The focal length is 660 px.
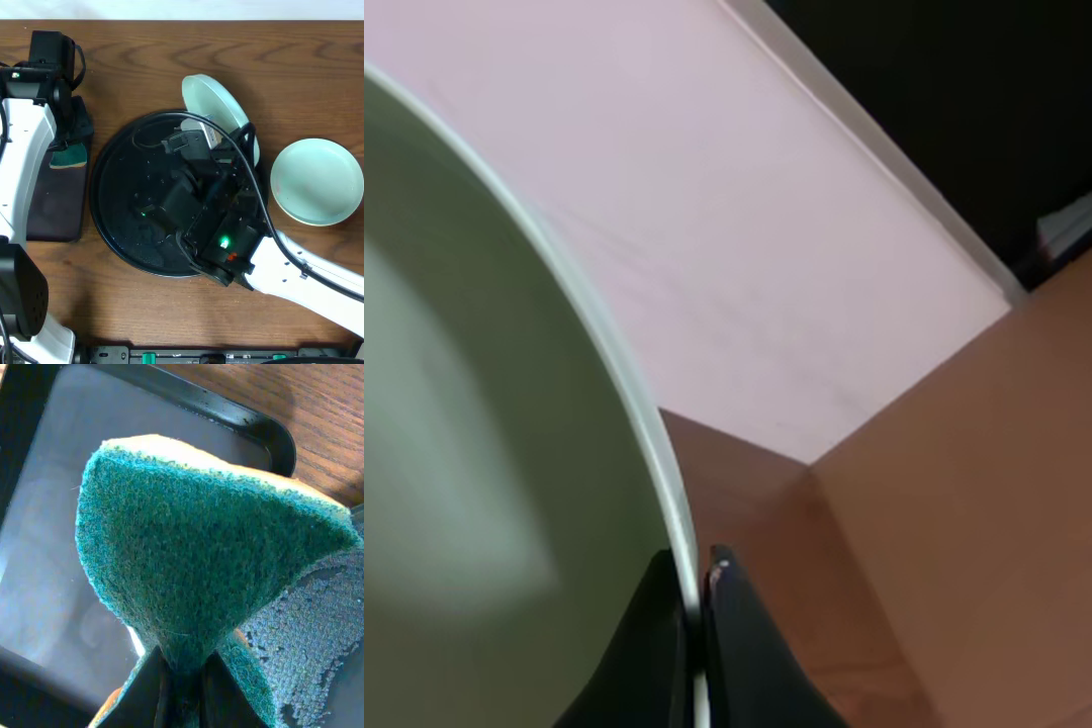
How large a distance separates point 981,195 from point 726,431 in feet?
1.42

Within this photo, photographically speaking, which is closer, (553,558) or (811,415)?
(553,558)

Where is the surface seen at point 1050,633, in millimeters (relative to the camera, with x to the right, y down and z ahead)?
(342, 288, 723)

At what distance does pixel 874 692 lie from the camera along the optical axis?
0.71 m

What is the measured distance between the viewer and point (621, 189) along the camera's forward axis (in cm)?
54.4

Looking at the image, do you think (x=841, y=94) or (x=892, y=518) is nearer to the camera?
(x=841, y=94)

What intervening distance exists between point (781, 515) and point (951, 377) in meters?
0.30

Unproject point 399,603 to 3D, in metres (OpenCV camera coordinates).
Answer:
(-0.063, 0.046, 0.121)

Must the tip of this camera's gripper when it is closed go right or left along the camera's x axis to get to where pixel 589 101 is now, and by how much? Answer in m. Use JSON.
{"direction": "left", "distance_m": 0.097}

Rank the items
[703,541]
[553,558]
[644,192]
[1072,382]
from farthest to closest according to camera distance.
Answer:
1. [1072,382]
2. [703,541]
3. [644,192]
4. [553,558]

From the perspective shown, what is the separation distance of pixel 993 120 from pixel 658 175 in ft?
1.44

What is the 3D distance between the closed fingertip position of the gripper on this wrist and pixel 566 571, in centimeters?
2.6

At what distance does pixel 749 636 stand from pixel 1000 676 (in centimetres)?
79.8

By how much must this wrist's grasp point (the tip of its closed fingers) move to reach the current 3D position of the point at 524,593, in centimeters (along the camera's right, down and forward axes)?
(-2.9, 0.6, 1.9)

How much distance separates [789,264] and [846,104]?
16.3 cm

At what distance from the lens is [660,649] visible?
0.214ft

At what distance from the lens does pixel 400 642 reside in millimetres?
122

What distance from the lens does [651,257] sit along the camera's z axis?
60.8cm

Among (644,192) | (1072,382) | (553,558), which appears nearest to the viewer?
(553,558)

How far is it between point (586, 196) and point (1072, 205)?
26.47 inches

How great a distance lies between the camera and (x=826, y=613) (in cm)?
74.7

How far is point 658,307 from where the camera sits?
2.147 feet

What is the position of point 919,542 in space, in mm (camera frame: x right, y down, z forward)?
(240, 227, 852)

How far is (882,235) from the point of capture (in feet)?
2.30

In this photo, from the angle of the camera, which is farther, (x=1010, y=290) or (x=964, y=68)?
(x=1010, y=290)

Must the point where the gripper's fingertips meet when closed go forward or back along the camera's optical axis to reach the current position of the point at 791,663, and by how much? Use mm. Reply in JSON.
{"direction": "back", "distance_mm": 32}

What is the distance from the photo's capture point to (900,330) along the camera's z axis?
83.2 cm
